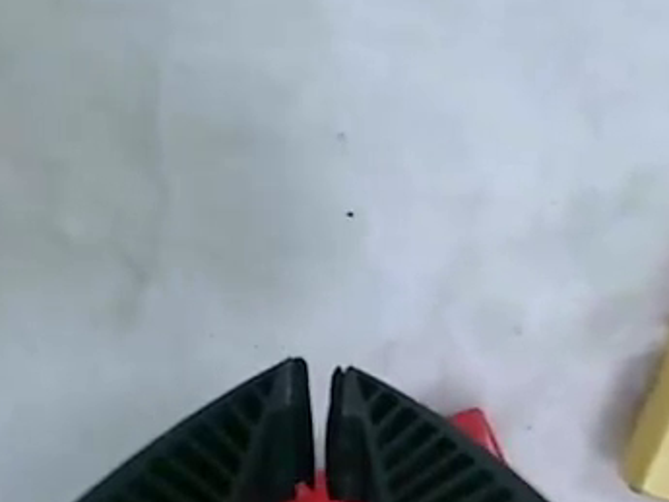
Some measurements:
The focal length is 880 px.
<question>In this picture, how far from the camera is the point at (x=262, y=301), in meters? Reply in plain English.</question>
<answer>The photo places the point at (x=262, y=301) at a depth of 0.148 meters.</answer>
<question>Give the 3D distance separating the point at (x=489, y=221) and the point at (x=571, y=468). (Unit: meters) Reply in plain English.</question>
<answer>The straight-line distance between the point at (x=489, y=221) and the point at (x=571, y=468) is 0.046 meters.</answer>
<question>In the actual world, the point at (x=262, y=301) is how far from the point at (x=412, y=384), in meters? Reply in plain English.</question>
<answer>The real-world distance between the point at (x=262, y=301) and the point at (x=412, y=384) is approximately 0.029 meters.</answer>
<question>What's the depth of the point at (x=105, y=411) in this frame, in meters? Reply in plain English.</question>
<answer>The point at (x=105, y=411) appears at a camera distance of 0.152 meters.</answer>
<question>Could you work out the distance between the point at (x=37, y=365) and the point at (x=127, y=404), in meters? Reply in plain English.</question>
<answer>Taking depth into account, the point at (x=37, y=365) and the point at (x=127, y=404) are 0.016 meters apart.</answer>
